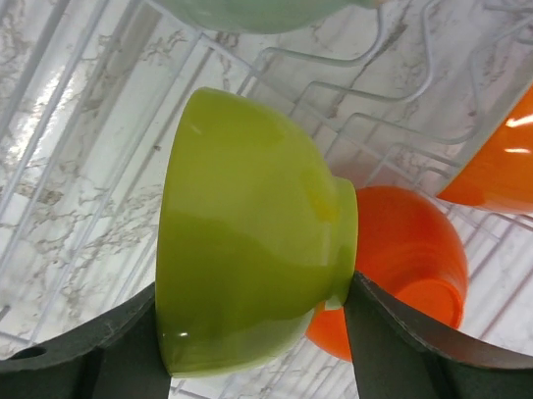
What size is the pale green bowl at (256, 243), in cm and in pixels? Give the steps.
True size ≈ 8.6 cm
Edge pixels: (245, 367), (269, 108)
Apparent size = √((269 - 245)² + (367 - 108)²) = 260 px
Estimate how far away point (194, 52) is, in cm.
20.7
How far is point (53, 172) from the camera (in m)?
0.210
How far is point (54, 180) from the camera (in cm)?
21.2
